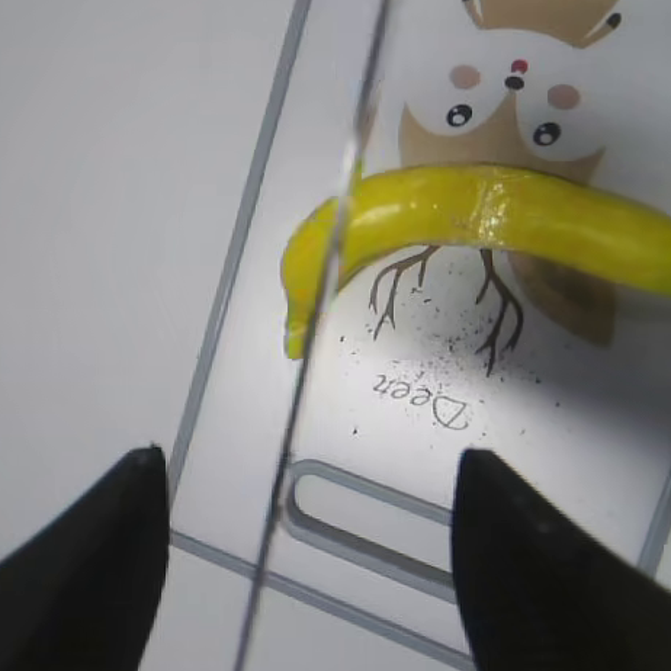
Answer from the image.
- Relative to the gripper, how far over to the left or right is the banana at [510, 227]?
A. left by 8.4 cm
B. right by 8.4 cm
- B
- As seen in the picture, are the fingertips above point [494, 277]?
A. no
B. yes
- A
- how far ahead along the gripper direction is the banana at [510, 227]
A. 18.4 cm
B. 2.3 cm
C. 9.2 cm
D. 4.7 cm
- A
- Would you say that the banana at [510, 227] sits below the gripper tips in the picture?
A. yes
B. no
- B
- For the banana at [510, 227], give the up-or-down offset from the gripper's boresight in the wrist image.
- up by 0.4 cm
